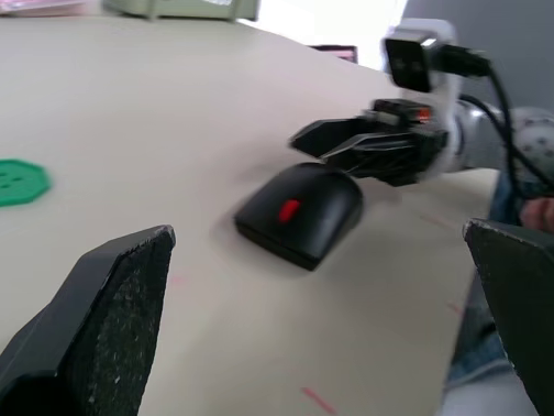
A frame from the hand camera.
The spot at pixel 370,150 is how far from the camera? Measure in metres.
0.274
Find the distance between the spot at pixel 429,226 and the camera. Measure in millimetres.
321
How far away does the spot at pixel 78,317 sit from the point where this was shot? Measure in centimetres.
6.2
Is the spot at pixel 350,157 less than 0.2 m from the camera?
no
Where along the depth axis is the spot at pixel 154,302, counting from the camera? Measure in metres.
0.090
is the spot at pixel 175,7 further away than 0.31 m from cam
yes
